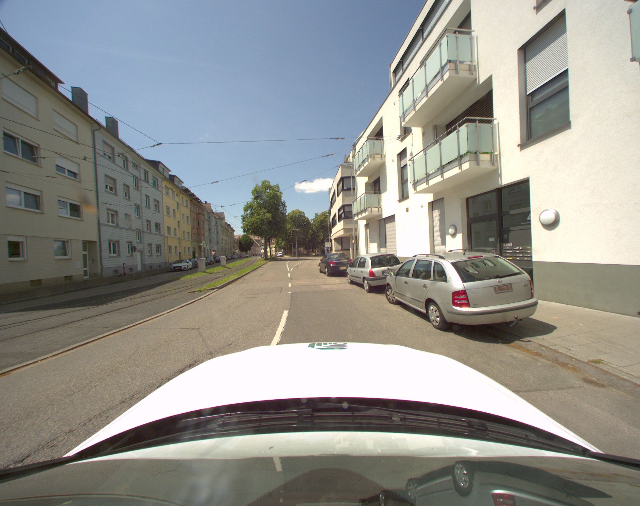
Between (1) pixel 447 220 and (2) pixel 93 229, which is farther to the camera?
(2) pixel 93 229

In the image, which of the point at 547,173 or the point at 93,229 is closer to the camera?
the point at 547,173

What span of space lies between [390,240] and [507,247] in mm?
7897

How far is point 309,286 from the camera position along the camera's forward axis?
36.4ft

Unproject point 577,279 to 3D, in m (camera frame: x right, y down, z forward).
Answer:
(5.46, 0.60, 5.18)

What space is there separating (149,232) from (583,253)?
123ft

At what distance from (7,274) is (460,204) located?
23.1 meters

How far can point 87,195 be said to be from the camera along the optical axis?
1984cm

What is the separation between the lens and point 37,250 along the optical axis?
49.7ft

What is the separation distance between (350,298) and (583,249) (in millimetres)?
5760

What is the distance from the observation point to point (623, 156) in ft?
14.5

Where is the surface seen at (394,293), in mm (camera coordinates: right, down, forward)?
(1988, 1166, 6747)

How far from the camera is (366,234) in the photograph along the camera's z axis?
18.8m

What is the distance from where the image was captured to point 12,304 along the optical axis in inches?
413

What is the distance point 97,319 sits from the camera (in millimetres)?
6723

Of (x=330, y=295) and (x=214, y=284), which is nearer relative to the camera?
(x=330, y=295)

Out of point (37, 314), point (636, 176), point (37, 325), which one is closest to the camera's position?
point (636, 176)

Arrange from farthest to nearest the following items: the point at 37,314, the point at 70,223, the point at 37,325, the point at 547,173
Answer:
the point at 70,223
the point at 37,314
the point at 37,325
the point at 547,173

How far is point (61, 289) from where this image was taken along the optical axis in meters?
14.8

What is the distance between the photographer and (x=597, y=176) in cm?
478

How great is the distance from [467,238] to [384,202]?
7.00 m

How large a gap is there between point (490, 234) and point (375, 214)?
724cm

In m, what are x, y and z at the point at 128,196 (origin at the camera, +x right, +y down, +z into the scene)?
(-21.34, -5.96, 26.08)
